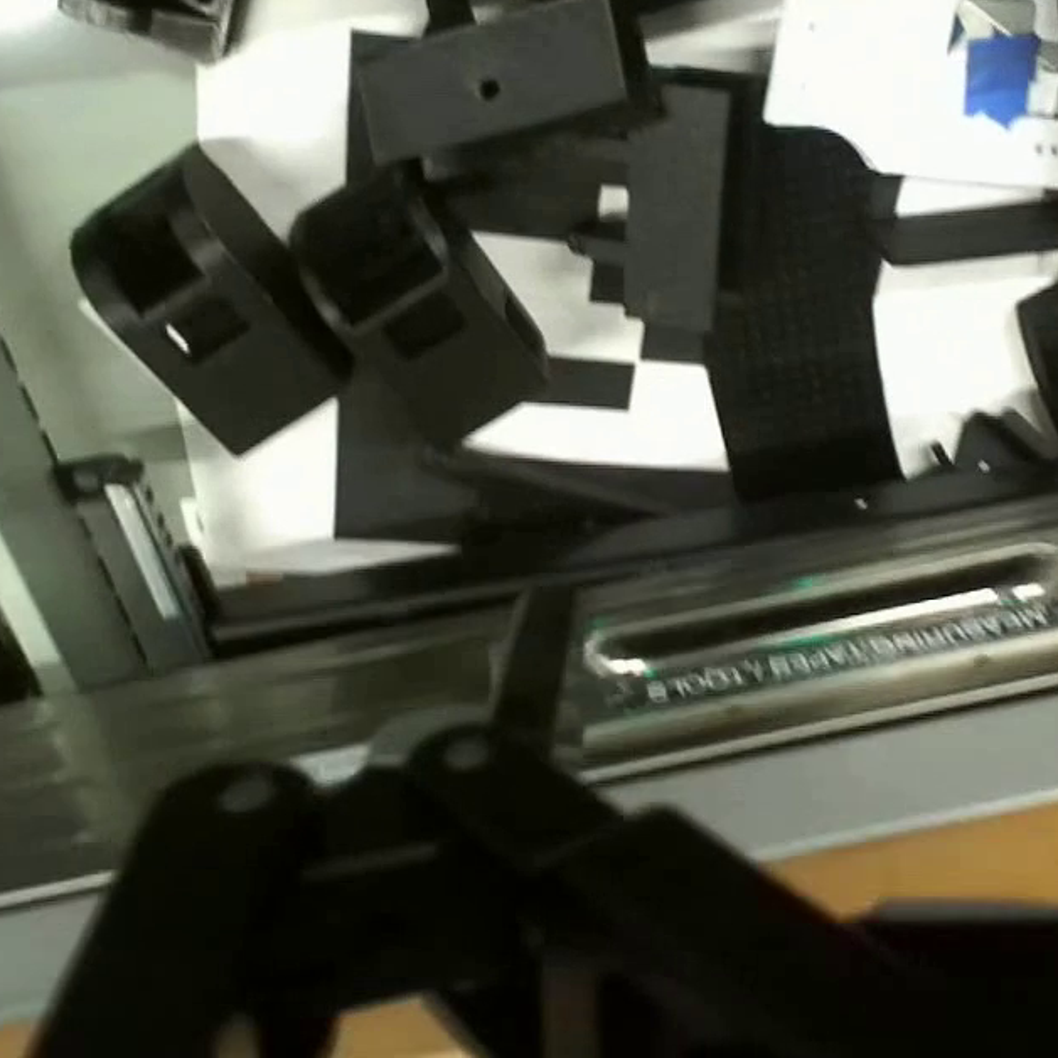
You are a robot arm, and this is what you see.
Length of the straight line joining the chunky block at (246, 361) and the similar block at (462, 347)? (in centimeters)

6.5cm

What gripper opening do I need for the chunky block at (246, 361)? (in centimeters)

5.6cm

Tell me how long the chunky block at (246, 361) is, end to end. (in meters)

0.088m

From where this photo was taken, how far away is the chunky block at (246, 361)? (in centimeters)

37.9cm

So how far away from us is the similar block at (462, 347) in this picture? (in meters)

0.388m

